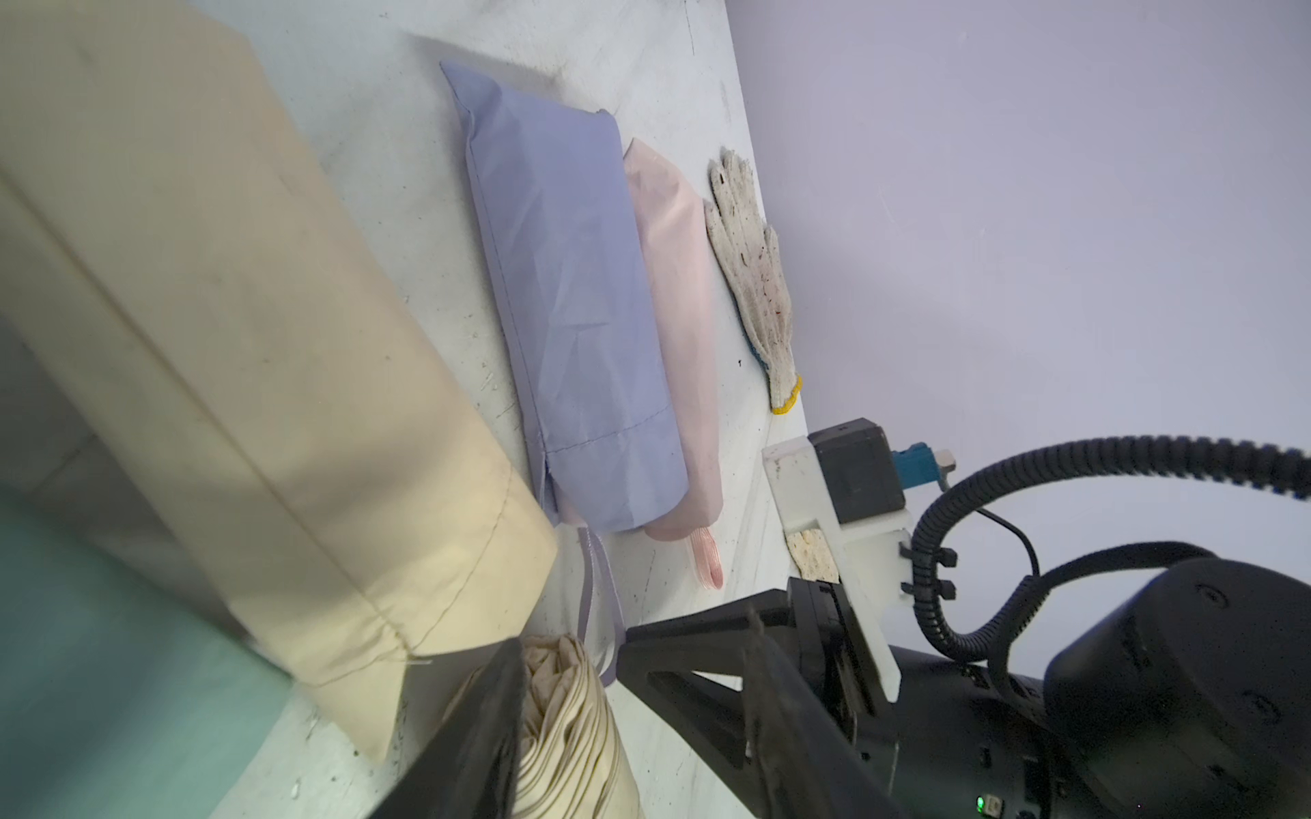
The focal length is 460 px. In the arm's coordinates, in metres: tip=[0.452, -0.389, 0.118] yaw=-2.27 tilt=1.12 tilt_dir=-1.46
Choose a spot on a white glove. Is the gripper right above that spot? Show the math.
White glove: at (744, 240)
Going straight down, the gripper lands at: (476, 629)
Error right in the picture ≈ 0.260 m
Error up in the picture ≈ 0.254 m
Picture right, in the arm's axes = (cos(yaw), sin(yaw)) = (cos(-2.27), sin(-2.27)) = (-0.644, -0.765)
Picture up, in the arm's axes = (-sin(yaw), cos(yaw)) = (0.765, -0.644)
Move = error right * picture right + error up * picture up = 0.260 * (-0.644, -0.765) + 0.254 * (0.765, -0.644) = (0.027, -0.362) m
Target = tip + move = (0.452, -0.389) + (0.027, -0.362) = (0.479, -0.751) m
Length of the move = sqrt(0.027^2 + (-0.362)^2) = 0.363 m
Lined up (within 0.02 m)? 0.363 >= 0.02, so no
